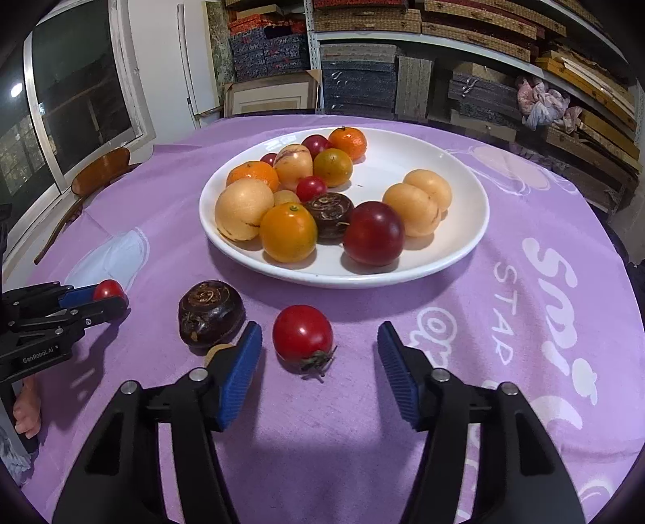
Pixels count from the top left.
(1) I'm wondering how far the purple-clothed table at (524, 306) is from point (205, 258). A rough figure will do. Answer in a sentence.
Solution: A string stretched from point (205, 258) to the purple-clothed table at (524, 306) would measure 26 cm.
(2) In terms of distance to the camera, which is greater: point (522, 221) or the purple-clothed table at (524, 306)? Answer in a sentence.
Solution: Checking point (522, 221) against the purple-clothed table at (524, 306), the farther from the camera turns out to be point (522, 221).
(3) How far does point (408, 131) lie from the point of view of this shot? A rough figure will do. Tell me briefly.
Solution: Point (408, 131) has a depth from the camera of 38 cm.
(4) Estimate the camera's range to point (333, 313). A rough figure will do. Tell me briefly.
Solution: The camera is separated from point (333, 313) by 15 cm.
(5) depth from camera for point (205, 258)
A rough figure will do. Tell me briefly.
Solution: Point (205, 258) appears at a camera distance of 19 cm.
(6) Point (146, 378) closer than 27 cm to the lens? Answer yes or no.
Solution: Yes
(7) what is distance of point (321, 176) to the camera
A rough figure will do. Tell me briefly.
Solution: Point (321, 176) lies at roughly 22 cm from the camera.
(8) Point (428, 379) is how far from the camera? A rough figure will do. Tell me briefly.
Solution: Point (428, 379) has a depth from the camera of 7 cm.
